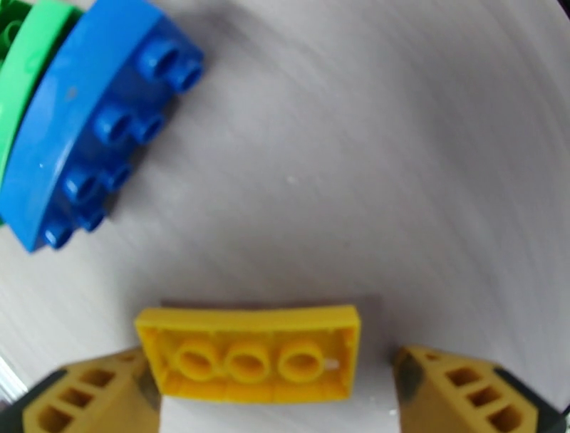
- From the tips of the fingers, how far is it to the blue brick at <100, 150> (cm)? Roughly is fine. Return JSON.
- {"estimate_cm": 8}
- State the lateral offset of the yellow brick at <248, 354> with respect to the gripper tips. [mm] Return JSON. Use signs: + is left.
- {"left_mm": 13}
